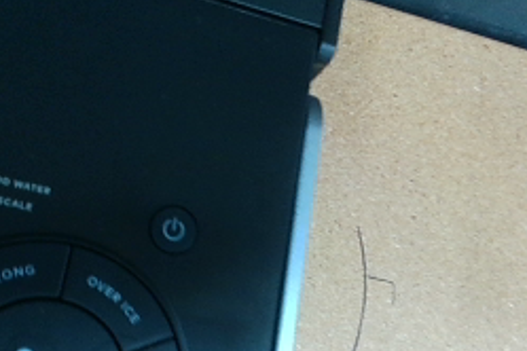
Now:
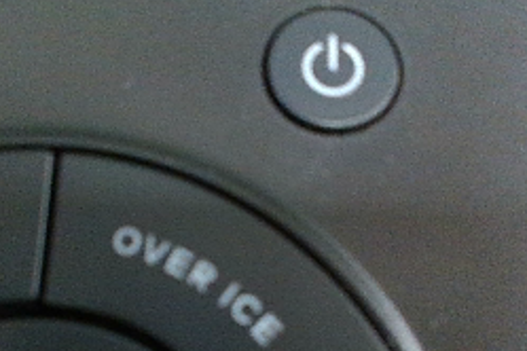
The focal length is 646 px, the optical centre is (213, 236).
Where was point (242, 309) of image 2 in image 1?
[127, 311]
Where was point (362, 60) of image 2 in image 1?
[184, 228]
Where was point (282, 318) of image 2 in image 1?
[140, 316]
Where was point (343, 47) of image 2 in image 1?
[178, 222]
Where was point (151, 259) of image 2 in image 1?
[100, 289]
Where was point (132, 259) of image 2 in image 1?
[93, 288]
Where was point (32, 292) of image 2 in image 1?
[57, 294]
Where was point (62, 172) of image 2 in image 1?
[73, 254]
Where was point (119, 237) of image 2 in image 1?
[90, 279]
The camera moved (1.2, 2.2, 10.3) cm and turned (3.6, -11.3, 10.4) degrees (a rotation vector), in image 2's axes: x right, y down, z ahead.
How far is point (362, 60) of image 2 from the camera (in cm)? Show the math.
In image 1: (184, 228)
Lens distortion: small
Corrected for the turn = (184, 228) rotated by (-3.6, 11.3, -10.4) degrees = (314, 262)
Shift in y = 262 - 60 = 202 px
Pixels from centre = 262 - 236 = 26 px
Depth = (focal length * move down - pixels from centre * move ahead) / shift = (646 * 2.2 - 26 * 10.3) / 202 = (1421.2 - 267.8) / 202 = 1153.4 / 202 = 5.7 cm
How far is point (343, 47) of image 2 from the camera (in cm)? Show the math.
In image 1: (178, 222)
Lens distortion: small
Corrected for the turn = (178, 222) rotated by (-3.6, 11.3, -10.4) degrees = (307, 258)
Shift in y = 258 - 47 = 211 px
Pixels from centre = 258 - 236 = 22 px
Depth = (focal length * move down - pixels from centre * move ahead) / shift = (646 * 2.2 - 22 * 10.3) / 211 = (1421.2 - 226.6) / 211 = 1194.6 / 211 = 5.7 cm
